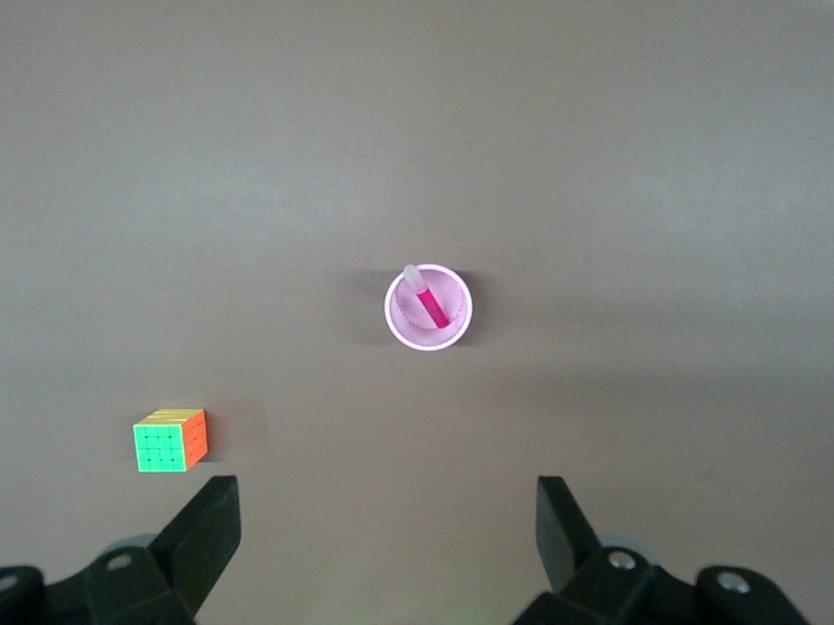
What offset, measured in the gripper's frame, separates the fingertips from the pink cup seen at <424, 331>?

To get to the pink cup seen at <424, 331>: 1.4 cm right, 0.8 cm up and 44.3 cm forward.

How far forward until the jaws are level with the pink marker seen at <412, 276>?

Looks like 35.5 cm.

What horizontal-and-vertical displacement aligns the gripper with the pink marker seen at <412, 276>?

Correction is 0.1 cm right and 7.3 cm up.

